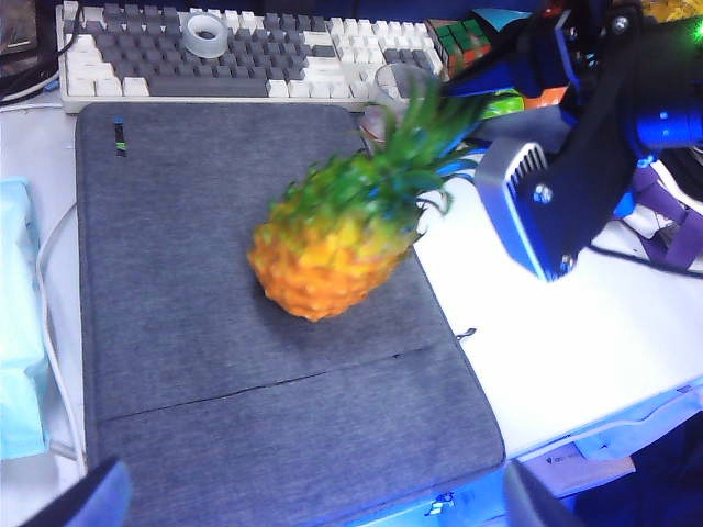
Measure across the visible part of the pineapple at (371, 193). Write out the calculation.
Actual size ≈ 18.2 cm
Edge pixels: (277, 301), (456, 99)
Apparent size = √((456 − 277)² + (301 − 99)²) = 270 px
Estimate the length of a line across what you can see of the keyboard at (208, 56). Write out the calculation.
Actual size ≈ 43.0 cm
Edge pixels: (59, 58), (437, 55)
Apparent size = √((437 − 59)² + (58 − 55)²) = 378 px
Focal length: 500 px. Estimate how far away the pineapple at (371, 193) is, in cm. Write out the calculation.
Depth = focal length × actual size ÷ apparent size = 500 × 18.2 ÷ 270 = 33.7 cm
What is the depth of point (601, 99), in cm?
21.1
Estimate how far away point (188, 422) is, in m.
0.324
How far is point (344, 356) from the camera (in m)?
0.387
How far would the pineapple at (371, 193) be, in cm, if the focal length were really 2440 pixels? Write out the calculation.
Depth = focal length × actual size ÷ apparent size = 2440 × 18.2 ÷ 270 = 164.5 cm
